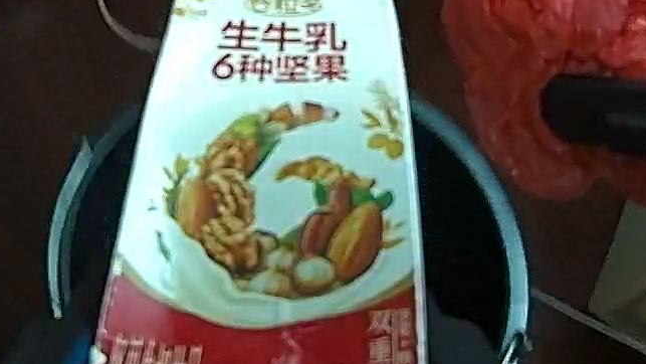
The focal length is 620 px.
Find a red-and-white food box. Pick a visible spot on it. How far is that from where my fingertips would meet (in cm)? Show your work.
Where the fingertips would meet: at (244, 275), depth: about 13.1 cm
Red-and-white food box: at (262, 333), depth: about 9.0 cm
Forward = object depth - fingertip depth = 9.0 - 13.1 = -4.1 cm
Right of the fingertips: about 0.3 cm
Down from the fingertips: about -0.2 cm
Straight-line distance = sqrt(forward^2 + right^2 + down^2) = sqrt((-4.1)^2 + 0.3^2 + (-0.2)^2) = 4.1 cm
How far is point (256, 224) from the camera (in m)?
0.102
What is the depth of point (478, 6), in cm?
15.7
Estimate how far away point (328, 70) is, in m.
0.124
